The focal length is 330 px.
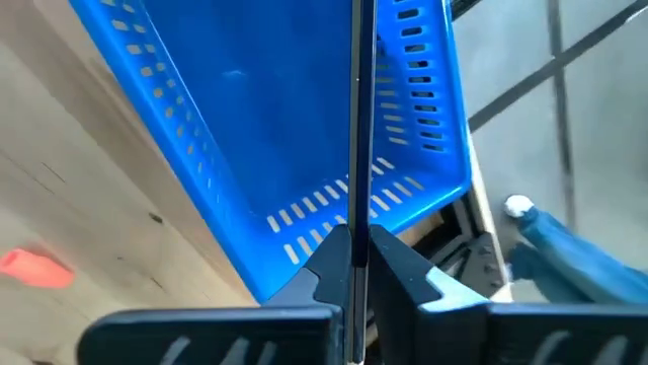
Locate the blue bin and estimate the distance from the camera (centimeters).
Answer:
(305, 133), 17.7 centimeters

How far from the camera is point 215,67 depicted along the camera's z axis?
0.15 m

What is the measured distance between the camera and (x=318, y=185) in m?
0.19

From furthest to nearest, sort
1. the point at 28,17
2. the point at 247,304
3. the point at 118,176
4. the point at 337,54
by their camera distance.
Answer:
the point at 247,304, the point at 337,54, the point at 118,176, the point at 28,17

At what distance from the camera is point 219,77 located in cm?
15.1

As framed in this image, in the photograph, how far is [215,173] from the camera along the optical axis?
0.452 feet

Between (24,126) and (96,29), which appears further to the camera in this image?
(24,126)

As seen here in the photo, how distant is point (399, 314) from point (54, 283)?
0.16 m

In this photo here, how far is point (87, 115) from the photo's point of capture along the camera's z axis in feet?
0.44

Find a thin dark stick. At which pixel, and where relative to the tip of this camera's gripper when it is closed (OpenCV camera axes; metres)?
(356, 217), offset (-0.003, -0.008, -0.009)

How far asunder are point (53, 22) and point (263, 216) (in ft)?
0.39

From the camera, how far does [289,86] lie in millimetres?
166

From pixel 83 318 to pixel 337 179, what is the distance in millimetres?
146

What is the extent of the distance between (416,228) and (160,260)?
150 mm

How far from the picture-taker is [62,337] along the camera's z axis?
15.6 centimetres

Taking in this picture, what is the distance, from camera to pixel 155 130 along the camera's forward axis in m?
0.10

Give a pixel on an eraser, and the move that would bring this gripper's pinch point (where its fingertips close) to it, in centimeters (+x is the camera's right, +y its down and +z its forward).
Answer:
[35,266], offset (-13.6, 1.7, 2.9)

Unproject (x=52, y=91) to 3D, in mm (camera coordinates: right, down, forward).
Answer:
(-109, -36, 127)

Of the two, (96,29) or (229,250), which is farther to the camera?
(229,250)

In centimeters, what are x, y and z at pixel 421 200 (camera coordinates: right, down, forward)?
(4.5, 0.8, 16.1)
